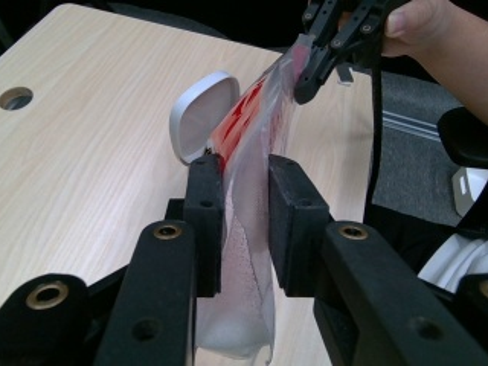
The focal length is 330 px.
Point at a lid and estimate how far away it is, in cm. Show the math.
Position in the image: (203, 104)
Edge pixels: (174, 151), (225, 71)
Span in the image = sqrt((225 - 174)^2 + (151 - 71)^2) = 95 px
True span ≈ 7.6 cm
Distance = focal length * true span / span in the image = 330 * 7.6 / 95 = 26.4 cm
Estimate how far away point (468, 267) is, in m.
0.389
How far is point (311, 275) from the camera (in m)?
0.088
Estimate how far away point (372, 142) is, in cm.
46.4
